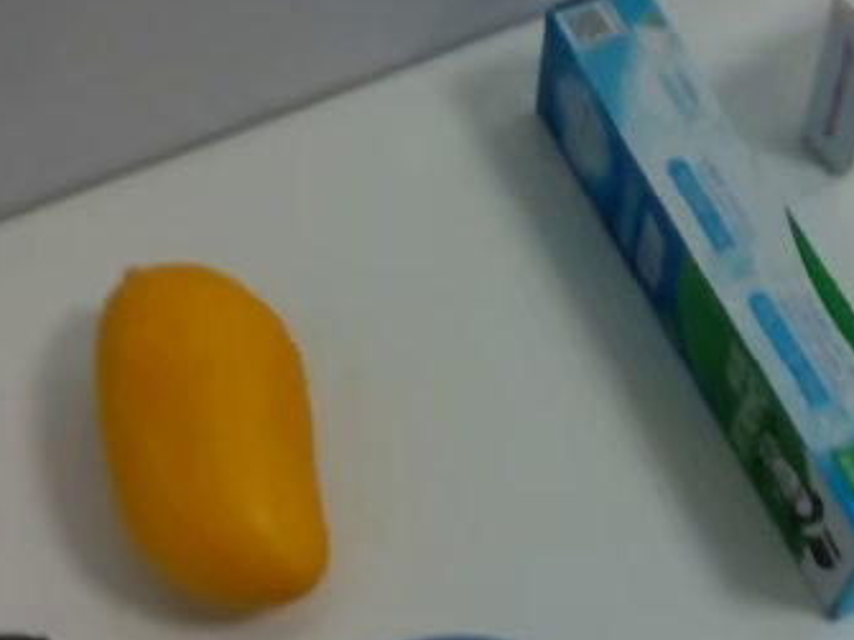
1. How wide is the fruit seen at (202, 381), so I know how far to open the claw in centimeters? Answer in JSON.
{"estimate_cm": 5.9}
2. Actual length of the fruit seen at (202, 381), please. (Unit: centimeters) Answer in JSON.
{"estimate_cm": 10.4}
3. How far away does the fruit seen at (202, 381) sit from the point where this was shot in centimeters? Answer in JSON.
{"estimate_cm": 45.5}
